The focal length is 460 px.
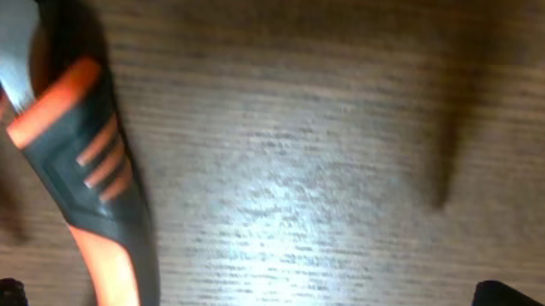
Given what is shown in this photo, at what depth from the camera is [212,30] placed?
85mm

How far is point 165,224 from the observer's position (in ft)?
0.348

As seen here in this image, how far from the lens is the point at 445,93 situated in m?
0.097

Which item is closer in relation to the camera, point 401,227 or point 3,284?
point 3,284

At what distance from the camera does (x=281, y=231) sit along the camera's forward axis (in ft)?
0.363

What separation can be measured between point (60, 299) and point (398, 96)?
96mm

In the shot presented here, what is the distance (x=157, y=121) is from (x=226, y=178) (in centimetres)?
2.0

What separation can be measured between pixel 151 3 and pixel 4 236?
0.065 metres

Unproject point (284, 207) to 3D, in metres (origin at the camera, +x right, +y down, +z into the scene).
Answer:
(0.003, 0.013, 0.107)

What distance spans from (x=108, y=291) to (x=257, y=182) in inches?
1.52

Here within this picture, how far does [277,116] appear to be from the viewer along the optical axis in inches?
3.76

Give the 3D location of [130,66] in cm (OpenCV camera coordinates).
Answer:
(-2.8, -1.7, 8.7)

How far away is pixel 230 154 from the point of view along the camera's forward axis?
0.099 m

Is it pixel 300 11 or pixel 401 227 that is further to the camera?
pixel 401 227

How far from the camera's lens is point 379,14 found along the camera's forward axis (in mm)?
87

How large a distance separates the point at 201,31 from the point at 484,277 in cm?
9.8

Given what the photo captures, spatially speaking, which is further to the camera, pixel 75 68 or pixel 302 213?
pixel 302 213

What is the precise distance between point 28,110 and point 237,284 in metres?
0.068

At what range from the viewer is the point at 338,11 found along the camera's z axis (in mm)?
86

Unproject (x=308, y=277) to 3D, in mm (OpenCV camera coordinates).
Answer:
(9, 32, 119)

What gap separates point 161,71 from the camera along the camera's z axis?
88 mm
